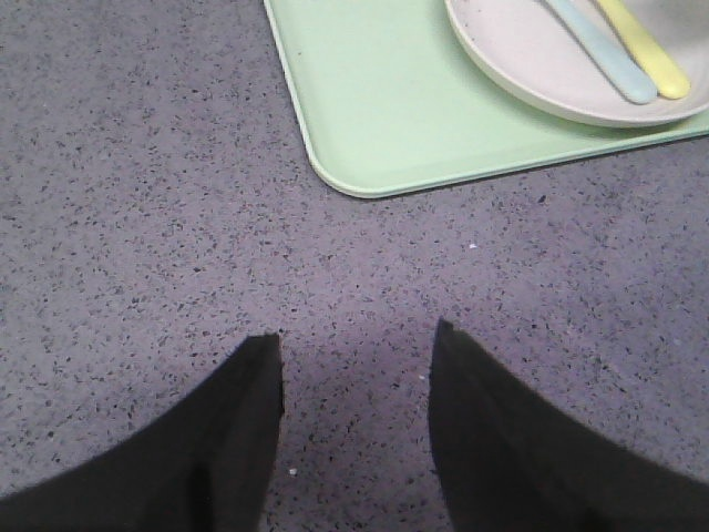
3D distance between the surface at column 675, row 450 and the plate at pixel column 532, row 55 ... 23.9 centimetres
lens-to-plate at pixel column 532, row 55 distance ... 35.1 centimetres
the surface at column 141, row 283 camera distance ... 26.6 centimetres
line length the surface at column 594, row 261 to the surface at column 211, row 441 ... 26.3 centimetres
lens-to-surface at column 578, row 155 distance ... 31.6 centimetres
the surface at column 561, row 221 to the surface at column 578, row 155 dist ... 4.3 centimetres
the surface at column 561, row 221 depth estimate ... 30.3 centimetres
the surface at column 627, row 490 ↔ the surface at column 141, row 283 distance ... 24.5 centimetres
